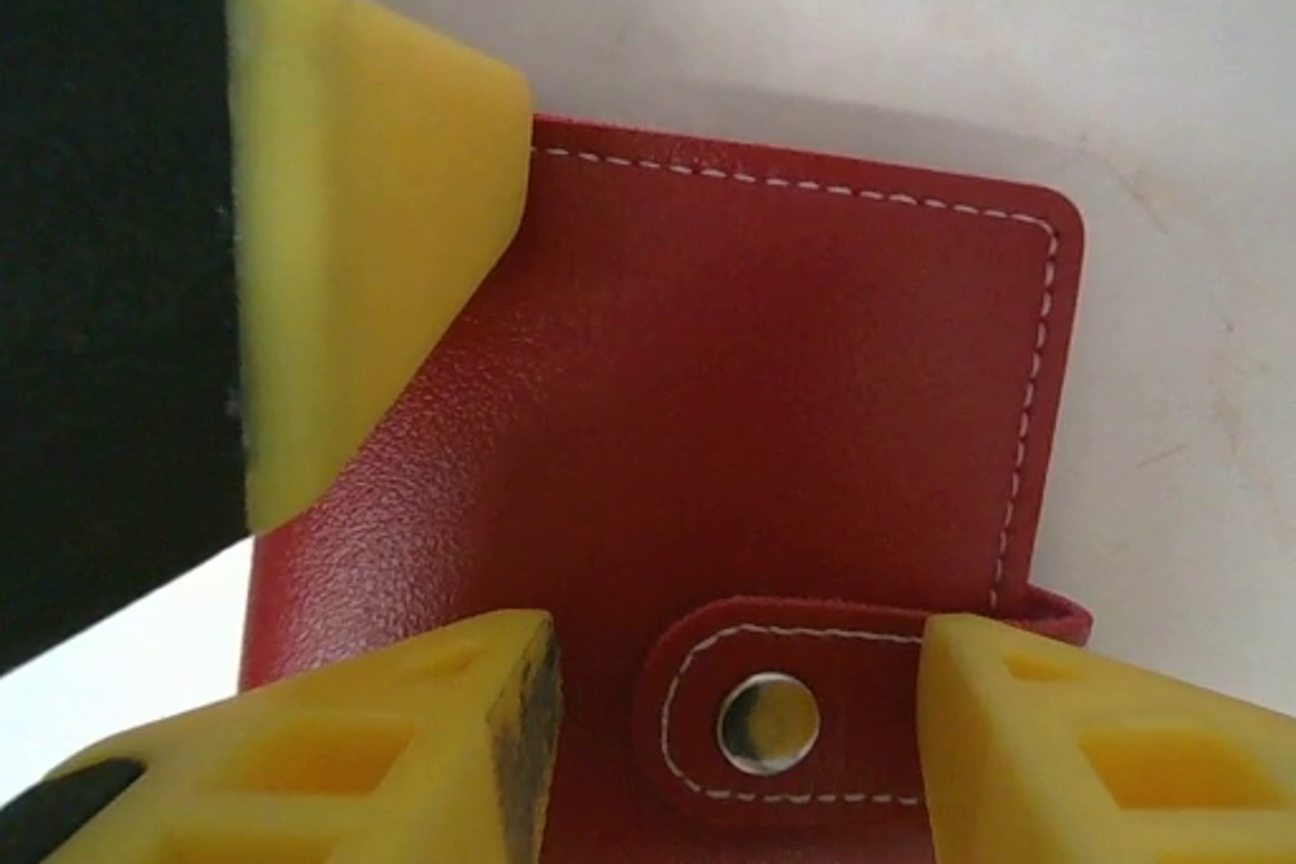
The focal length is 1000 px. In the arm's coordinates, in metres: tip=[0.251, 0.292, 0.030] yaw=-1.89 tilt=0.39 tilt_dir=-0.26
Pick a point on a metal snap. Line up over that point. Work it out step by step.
Metal snap: pixel (769, 723)
Spot straight below the gripper: (739, 660)
Gap right in the picture ≈ 0.003 m
Gap up in the picture ≈ -0.005 m
Picture right, in the arm's axes = (cos(yaw), sin(yaw)) = (cos(-1.89), sin(-1.89)) = (-0.314, -0.949)
Picture up, in the arm's axes = (-sin(yaw), cos(yaw)) = (0.949, -0.314)
Move = gap right * picture right + gap up * picture up = 0.003 * (-0.314, -0.949) + (-0.005) * (0.949, -0.314) = (-0.006, -0.001) m
New position = tip + move = (0.251, 0.292) + (-0.006, -0.001) = (0.245, 0.291) m
Length of the move = sqrt((-0.006)^2 + (-0.001)^2) = 0.006 m
Lined up before moving (within 0.02 m)? 0.006 < 0.02, so yes
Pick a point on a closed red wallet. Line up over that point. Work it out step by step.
Closed red wallet: pixel (781, 382)
Spot straight below the gripper: (739, 660)
Gap right in the picture ≈ 0.004 m
Gap up in the picture ≈ 0.027 m
Picture right, in the arm's axes = (cos(yaw), sin(yaw)) = (cos(-1.89), sin(-1.89)) = (-0.314, -0.949)
Picture up, in the arm's axes = (-sin(yaw), cos(yaw)) = (0.949, -0.314)
Move = gap right * picture right + gap up * picture up = 0.004 * (-0.314, -0.949) + 0.027 * (0.949, -0.314) = (0.024, -0.012) m
New position = tip + move = (0.251, 0.292) + (0.024, -0.012) = (0.275, 0.280) m
Length of the move = sqrt(0.024^2 + (-0.012)^2) = 0.027 m
Lined up before moving (within 0.02 m)? 0.027 >= 0.02, so no
